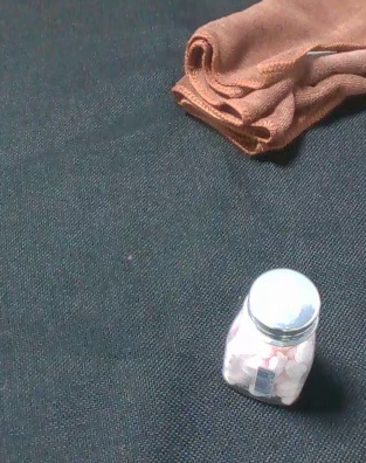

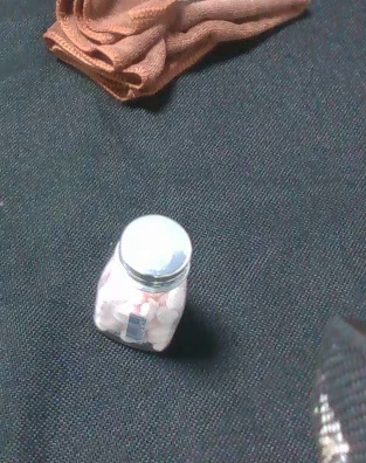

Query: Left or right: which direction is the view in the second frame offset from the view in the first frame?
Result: Right.
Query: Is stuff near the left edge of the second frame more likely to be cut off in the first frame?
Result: No.
